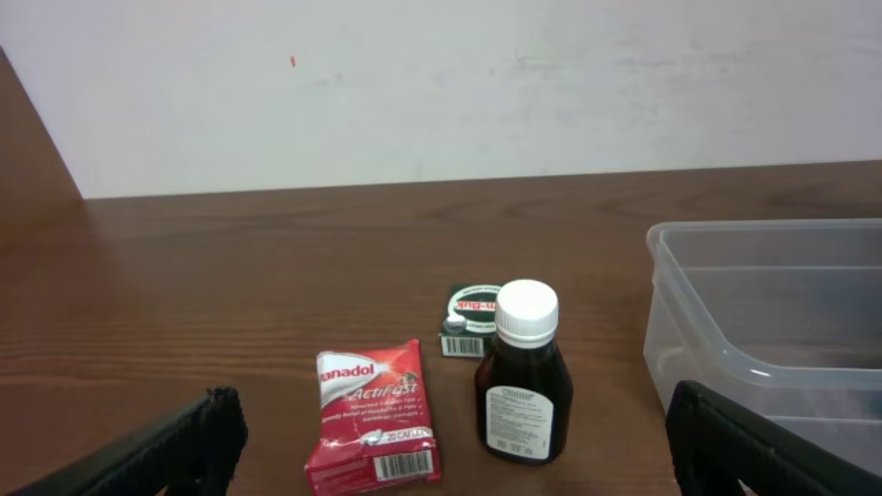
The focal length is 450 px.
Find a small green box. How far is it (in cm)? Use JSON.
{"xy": [466, 332], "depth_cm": 32.5}
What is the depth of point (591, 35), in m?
0.520
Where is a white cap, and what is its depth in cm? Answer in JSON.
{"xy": [525, 298], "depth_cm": 21.4}
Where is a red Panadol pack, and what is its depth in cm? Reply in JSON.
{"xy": [375, 452], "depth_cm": 23.7}
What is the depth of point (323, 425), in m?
0.246
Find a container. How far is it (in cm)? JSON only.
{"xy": [764, 329], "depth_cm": 32.3}
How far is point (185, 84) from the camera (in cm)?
56.1
